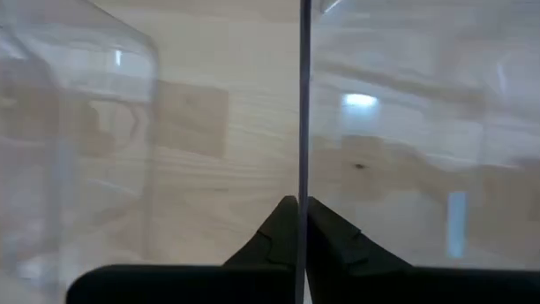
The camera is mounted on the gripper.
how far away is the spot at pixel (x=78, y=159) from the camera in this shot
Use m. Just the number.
0.234
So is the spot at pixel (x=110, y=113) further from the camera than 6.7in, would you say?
yes
